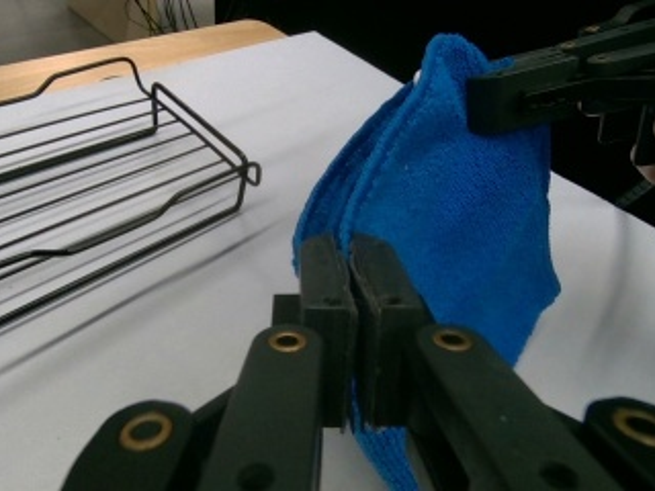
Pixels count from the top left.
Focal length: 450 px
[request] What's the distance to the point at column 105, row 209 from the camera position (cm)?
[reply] It's roughly 28.3 centimeters from the lens.
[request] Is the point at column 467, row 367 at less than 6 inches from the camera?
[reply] Yes
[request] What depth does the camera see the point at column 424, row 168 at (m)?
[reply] Roughly 0.171 meters.
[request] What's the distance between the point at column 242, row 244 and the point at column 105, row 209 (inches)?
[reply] ~3.7 inches
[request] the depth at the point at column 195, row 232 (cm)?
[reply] About 28.7 centimeters.
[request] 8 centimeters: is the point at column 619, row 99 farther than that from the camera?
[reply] Yes
